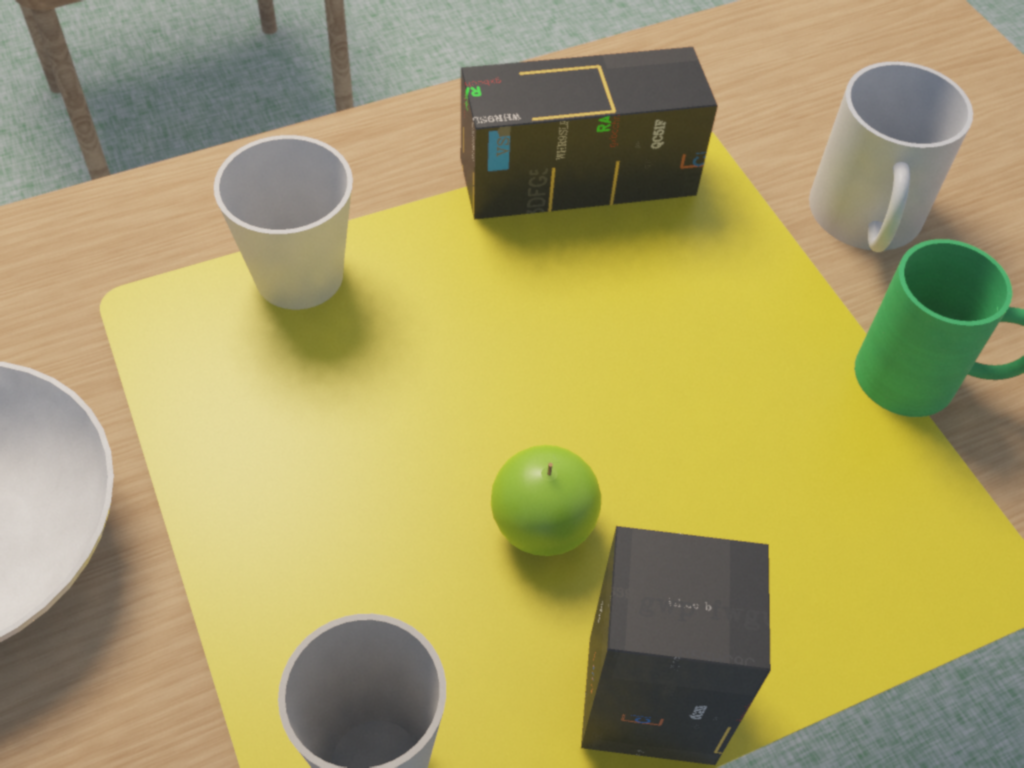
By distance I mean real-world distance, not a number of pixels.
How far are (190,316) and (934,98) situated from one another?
1.757 feet

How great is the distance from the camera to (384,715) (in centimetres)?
62.1

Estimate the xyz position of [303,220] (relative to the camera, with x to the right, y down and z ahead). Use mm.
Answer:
(-144, -113, 806)

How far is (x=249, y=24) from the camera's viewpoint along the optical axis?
211.4 centimetres

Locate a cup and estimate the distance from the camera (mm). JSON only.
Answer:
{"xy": [286, 200], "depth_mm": 793}

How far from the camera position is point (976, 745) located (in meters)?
1.400

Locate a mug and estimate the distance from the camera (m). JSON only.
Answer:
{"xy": [884, 163], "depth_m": 0.781}

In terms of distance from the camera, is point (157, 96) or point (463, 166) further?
point (157, 96)

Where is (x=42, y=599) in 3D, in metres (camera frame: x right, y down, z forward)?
(-0.259, 0.119, 0.645)

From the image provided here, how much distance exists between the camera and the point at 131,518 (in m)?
0.698

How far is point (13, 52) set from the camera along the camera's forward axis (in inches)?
80.54

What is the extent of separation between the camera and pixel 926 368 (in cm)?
71.7

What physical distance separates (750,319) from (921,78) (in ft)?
0.685

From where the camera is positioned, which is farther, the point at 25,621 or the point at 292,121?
the point at 292,121

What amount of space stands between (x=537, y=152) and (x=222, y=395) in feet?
0.876

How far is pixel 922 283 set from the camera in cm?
74.8

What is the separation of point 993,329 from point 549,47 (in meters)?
1.541

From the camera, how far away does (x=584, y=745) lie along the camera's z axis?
621 mm
